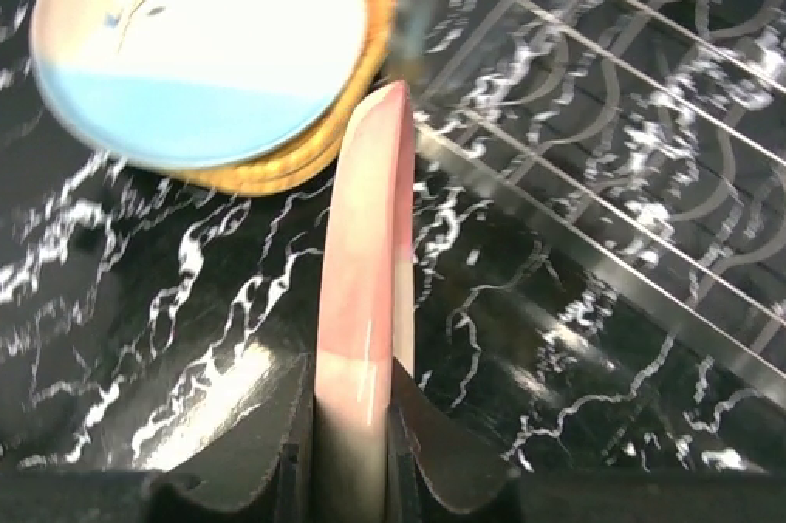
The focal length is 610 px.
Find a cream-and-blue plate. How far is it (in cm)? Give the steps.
Pixel: (198, 36)
Edges: (31, 42), (362, 42)
Apparent size = 362 - 31 = 331 px
Real size ≈ 20.7 cm
Distance = focal length * real size / apparent size = 610 * 20.7 / 331 = 38.1 cm
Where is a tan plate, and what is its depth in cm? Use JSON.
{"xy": [308, 153], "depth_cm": 36.6}
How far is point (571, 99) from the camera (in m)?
0.40
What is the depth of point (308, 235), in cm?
39.1
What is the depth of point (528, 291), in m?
0.37
